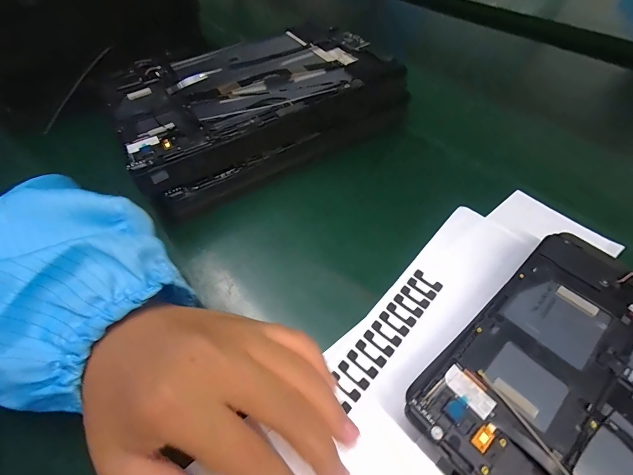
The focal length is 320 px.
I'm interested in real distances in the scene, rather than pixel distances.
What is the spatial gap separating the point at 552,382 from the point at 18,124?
0.66m

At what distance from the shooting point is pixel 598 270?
18.7 cm

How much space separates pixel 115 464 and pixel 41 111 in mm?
495

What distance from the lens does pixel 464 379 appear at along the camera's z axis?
15.7cm

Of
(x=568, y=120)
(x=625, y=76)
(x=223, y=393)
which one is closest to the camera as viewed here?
(x=223, y=393)

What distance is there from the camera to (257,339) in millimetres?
146

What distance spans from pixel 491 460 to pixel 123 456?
0.490 ft

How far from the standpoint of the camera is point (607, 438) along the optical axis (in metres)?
0.14

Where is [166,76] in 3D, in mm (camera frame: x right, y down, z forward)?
(-143, -154, 308)

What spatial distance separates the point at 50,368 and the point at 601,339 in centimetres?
26.5

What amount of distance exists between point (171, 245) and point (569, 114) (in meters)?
0.92

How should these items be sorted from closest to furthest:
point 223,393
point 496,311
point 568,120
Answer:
1. point 223,393
2. point 496,311
3. point 568,120

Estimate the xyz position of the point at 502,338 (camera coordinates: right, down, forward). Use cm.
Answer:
(9.7, 5.3, 16.9)

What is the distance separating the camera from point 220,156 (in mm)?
247

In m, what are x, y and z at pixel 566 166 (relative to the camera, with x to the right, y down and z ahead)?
(0.623, -0.178, 0.806)

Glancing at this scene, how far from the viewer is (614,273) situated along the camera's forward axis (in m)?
0.18

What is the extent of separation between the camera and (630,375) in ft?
0.50

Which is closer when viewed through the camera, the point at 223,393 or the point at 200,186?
the point at 223,393

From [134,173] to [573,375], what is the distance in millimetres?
281

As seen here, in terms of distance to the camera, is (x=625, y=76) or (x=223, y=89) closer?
(x=223, y=89)

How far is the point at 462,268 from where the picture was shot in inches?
8.74

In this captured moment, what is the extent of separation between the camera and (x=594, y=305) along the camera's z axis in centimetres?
17.7

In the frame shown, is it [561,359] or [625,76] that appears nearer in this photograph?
[561,359]
